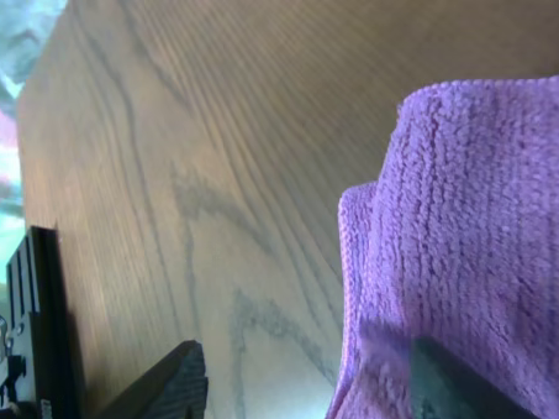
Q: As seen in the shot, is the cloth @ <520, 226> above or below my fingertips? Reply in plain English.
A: In the shot, the cloth @ <520, 226> is above the fingertips.
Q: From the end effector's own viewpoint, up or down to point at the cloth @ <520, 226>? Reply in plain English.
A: In my own camera frame, to point at the cloth @ <520, 226> I have to go up.
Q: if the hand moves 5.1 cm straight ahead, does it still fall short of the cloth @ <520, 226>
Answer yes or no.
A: no
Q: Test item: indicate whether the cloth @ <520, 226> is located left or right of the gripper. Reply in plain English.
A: In the photo, the cloth @ <520, 226> is found to the right of the gripper.
